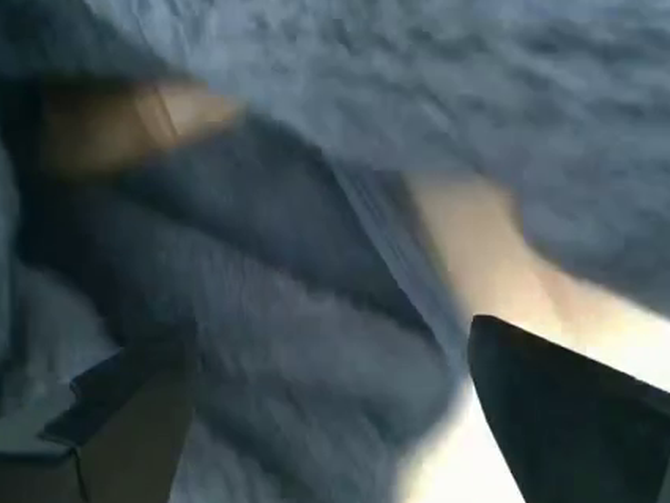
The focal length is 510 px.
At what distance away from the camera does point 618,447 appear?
0.068 metres

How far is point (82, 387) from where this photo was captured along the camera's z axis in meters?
0.068

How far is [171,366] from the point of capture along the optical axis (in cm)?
8.3

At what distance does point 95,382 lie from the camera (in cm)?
7.0

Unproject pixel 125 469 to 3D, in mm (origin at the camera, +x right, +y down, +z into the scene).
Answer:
(-28, 29, 66)

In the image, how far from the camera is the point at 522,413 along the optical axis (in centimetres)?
8.9

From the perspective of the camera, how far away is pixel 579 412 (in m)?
0.075

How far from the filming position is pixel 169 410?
0.273ft

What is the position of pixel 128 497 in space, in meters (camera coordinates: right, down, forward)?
(-0.029, 0.034, 0.068)

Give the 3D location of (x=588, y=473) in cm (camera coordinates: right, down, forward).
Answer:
(3.5, 3.1, 7.4)

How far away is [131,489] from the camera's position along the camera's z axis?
6.9 centimetres

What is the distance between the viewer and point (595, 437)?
0.237 feet
